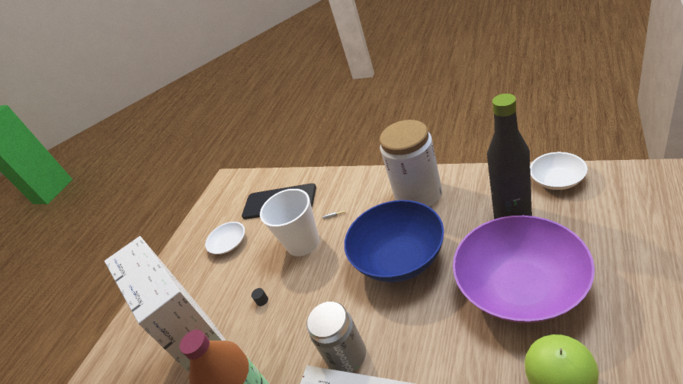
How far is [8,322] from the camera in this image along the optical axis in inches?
86.61

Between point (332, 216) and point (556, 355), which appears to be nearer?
point (556, 355)

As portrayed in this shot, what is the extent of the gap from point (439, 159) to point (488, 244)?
1480mm

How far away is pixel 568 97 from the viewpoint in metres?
2.23

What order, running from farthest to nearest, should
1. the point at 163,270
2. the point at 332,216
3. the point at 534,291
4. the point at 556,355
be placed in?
the point at 332,216 > the point at 534,291 > the point at 163,270 > the point at 556,355

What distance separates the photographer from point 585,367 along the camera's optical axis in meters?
0.51

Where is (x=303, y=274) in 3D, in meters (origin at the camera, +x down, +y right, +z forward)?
(0.145, -0.068, 0.820)

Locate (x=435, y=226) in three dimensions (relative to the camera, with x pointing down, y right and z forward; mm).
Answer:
(57, 154, 761)

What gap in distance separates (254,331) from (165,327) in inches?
8.52

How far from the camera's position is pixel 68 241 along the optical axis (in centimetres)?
255.7

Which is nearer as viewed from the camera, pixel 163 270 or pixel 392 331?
pixel 163 270

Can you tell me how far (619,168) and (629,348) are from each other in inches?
13.24

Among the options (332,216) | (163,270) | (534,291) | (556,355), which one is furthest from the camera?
(332,216)

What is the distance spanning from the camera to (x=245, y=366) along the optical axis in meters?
0.57

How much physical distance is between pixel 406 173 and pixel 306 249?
0.743 ft

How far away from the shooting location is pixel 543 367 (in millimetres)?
524

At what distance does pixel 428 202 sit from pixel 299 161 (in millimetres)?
1704

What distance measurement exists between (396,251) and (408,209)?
0.245 ft

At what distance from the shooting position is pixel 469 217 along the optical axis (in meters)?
0.81

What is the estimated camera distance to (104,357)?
0.81 m

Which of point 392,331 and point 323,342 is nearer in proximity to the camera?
point 323,342

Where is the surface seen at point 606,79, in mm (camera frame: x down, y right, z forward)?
(-541, 1274, 2244)

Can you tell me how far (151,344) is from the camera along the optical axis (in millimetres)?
804
